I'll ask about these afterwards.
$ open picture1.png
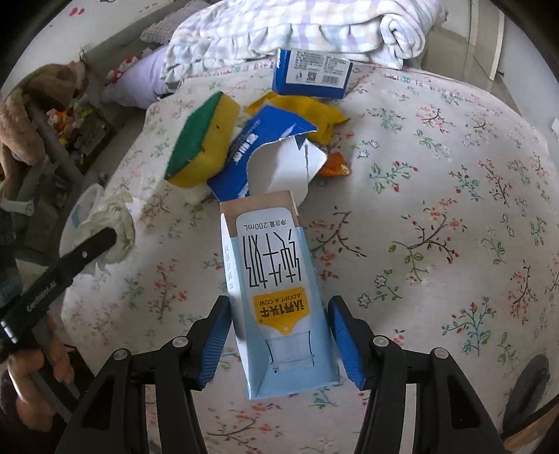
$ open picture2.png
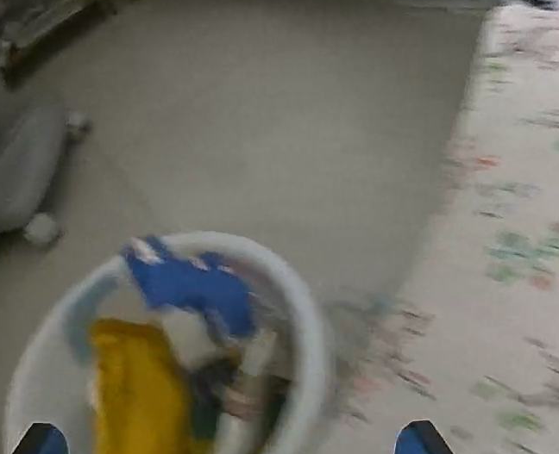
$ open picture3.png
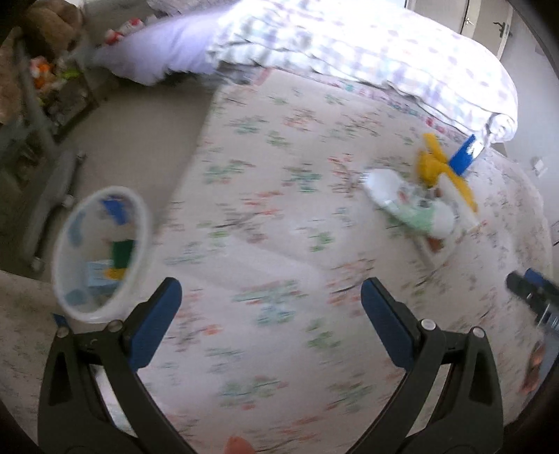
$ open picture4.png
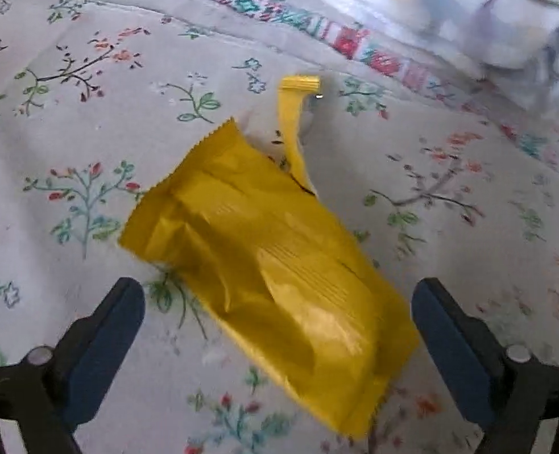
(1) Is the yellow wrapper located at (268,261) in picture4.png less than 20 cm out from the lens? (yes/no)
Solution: yes
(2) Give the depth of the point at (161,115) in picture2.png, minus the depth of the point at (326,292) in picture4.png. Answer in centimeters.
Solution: 86.4 cm
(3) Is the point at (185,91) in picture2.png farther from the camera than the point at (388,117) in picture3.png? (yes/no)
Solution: yes
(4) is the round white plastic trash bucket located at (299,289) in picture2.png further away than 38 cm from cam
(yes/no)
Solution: no
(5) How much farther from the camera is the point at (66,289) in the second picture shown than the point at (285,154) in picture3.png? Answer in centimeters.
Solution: 53.6 cm
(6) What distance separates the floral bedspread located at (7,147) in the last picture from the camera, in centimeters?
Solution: 12.8 cm
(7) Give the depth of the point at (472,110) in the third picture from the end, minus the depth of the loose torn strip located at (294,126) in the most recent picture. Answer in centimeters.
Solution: 15.2 cm
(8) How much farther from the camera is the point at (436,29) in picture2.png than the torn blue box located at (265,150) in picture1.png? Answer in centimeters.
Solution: 72.1 cm
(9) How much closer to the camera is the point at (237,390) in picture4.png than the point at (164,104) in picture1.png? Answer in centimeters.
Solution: 21.9 cm
